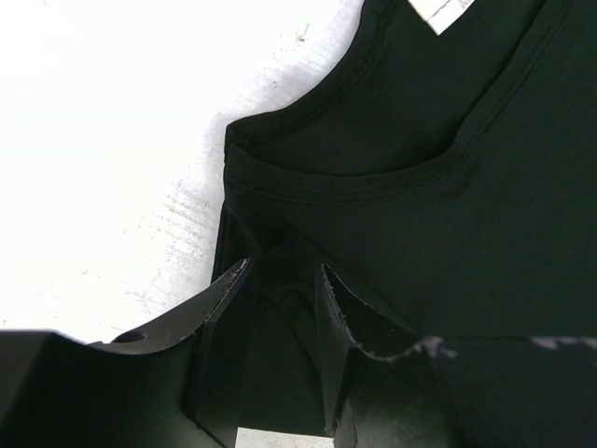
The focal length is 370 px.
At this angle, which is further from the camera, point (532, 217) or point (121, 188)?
point (532, 217)

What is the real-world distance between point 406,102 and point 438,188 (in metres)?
0.042

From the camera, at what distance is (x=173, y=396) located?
0.057 meters

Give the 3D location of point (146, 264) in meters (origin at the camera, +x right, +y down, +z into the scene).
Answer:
(-0.069, 0.017, 0.168)

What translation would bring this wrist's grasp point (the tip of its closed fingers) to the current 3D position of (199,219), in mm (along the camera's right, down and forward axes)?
(-39, -21, 15)

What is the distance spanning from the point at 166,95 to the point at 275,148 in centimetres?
4.9

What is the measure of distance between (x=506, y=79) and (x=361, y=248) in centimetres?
9.6

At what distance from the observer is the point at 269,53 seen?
14.8 centimetres

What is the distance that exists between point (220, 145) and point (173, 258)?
56 mm

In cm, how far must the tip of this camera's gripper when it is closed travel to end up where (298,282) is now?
2.6

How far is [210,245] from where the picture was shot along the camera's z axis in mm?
168

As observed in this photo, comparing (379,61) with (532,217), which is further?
(532,217)

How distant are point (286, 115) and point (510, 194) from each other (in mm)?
113

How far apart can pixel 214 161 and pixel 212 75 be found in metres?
0.035

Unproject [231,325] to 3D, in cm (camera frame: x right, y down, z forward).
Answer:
(-1.8, 2.6, 9.9)

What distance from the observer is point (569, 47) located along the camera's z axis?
0.155 meters

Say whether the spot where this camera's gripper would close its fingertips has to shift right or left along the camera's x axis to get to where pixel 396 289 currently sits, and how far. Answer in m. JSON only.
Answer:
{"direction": "right", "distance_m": 0.055}

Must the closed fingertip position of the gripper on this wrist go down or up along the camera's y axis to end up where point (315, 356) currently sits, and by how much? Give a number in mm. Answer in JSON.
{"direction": "down", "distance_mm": 47}

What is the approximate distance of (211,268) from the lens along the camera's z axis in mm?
172

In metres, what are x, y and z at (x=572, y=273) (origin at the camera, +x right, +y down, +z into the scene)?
(0.145, 0.024, 0.190)

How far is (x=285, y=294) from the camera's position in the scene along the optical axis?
0.174m

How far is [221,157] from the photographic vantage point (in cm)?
15.7

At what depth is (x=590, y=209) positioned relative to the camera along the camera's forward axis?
18.0cm

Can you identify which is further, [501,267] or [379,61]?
[501,267]

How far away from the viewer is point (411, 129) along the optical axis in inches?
6.22
